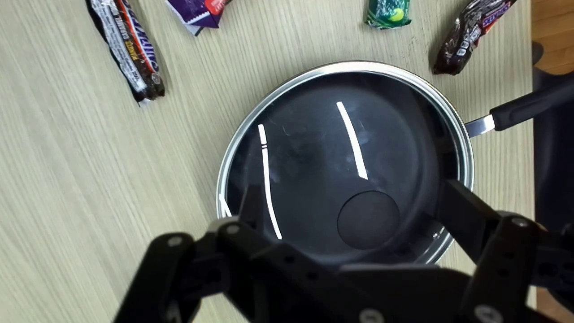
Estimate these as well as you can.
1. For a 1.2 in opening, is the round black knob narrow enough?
nope
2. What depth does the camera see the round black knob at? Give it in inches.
11.5 in
